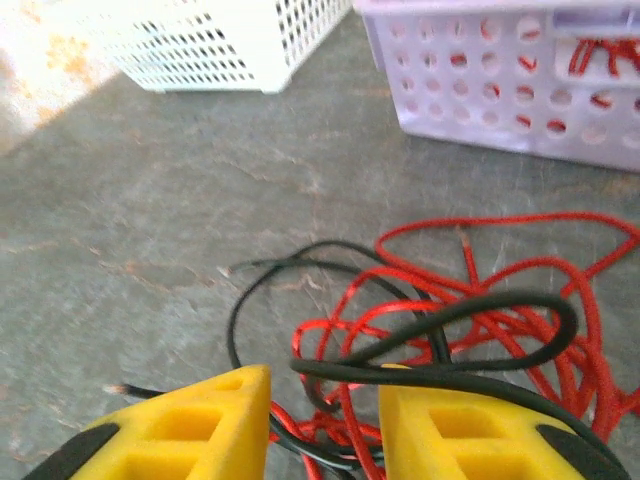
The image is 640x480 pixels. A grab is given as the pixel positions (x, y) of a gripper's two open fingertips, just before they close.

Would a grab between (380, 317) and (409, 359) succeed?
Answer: Yes

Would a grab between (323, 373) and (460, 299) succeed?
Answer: No

